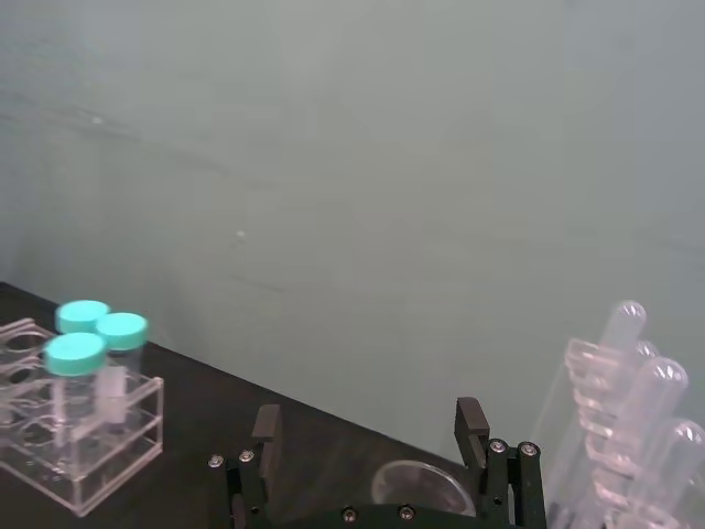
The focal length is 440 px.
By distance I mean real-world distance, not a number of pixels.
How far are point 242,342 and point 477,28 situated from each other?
25.13 inches

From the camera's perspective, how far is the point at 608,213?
546 mm

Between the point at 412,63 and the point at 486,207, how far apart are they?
0.22 metres

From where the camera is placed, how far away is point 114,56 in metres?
0.73

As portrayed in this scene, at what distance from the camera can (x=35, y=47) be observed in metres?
0.78

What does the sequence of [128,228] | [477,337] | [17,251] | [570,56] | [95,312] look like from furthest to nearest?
[17,251] > [128,228] > [477,337] > [570,56] > [95,312]

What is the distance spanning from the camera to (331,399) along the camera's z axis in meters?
0.80

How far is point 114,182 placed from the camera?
2.655 feet

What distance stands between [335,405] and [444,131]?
51.2cm

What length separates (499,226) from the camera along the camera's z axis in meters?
0.59

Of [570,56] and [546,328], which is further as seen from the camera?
[546,328]

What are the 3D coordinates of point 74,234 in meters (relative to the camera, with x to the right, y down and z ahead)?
(-0.567, -0.065, 0.881)

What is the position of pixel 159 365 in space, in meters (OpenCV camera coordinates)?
(-0.212, 0.110, 0.476)

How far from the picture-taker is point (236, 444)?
15.46 inches

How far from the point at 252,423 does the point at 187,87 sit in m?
0.55

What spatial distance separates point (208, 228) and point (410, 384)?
442mm

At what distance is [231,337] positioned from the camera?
32.58 inches

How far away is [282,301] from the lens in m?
0.76

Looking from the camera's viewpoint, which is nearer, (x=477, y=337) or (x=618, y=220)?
(x=618, y=220)

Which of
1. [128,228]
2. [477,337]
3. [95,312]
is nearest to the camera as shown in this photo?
[95,312]

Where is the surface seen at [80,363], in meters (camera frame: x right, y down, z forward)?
(-0.175, 0.063, 0.279)

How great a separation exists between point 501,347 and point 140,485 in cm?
49.9
